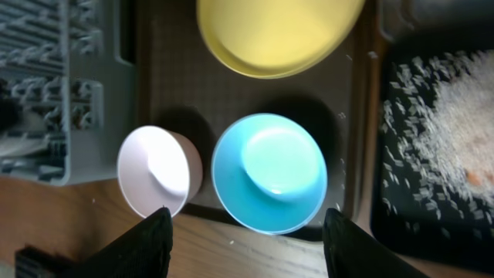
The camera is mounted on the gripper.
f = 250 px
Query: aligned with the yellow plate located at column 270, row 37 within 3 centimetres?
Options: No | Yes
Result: No
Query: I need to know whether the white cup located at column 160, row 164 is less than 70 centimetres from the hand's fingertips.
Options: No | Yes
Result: Yes
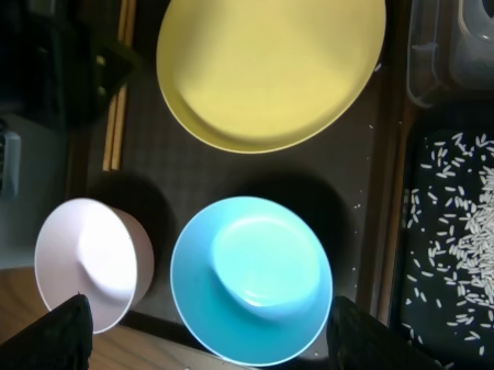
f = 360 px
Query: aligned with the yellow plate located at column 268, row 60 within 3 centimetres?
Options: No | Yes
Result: No
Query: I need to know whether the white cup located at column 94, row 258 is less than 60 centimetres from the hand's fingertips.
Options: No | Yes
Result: Yes
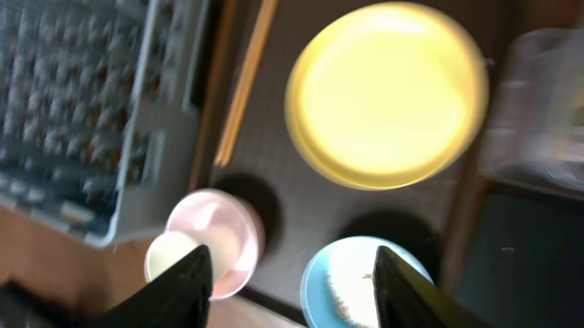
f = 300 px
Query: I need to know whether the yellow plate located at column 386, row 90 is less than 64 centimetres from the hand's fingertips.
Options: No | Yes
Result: Yes
